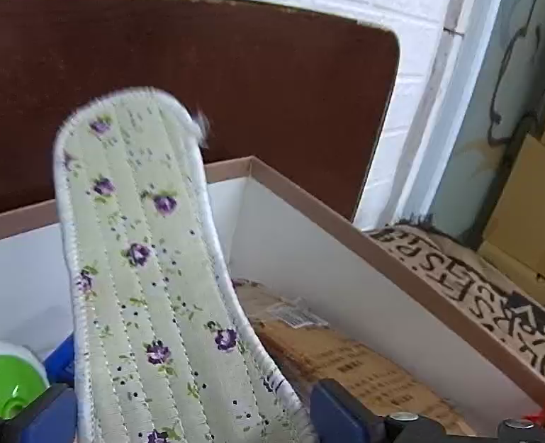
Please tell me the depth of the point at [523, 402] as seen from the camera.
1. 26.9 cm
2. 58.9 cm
1.
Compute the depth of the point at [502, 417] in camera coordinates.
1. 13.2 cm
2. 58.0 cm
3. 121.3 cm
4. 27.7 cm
4.
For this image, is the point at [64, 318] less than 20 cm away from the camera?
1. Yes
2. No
2.
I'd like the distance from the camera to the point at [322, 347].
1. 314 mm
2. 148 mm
1.
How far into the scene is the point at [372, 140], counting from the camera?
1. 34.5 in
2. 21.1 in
2.
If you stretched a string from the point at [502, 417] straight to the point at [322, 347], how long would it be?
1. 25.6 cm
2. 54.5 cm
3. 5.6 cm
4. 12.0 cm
4.
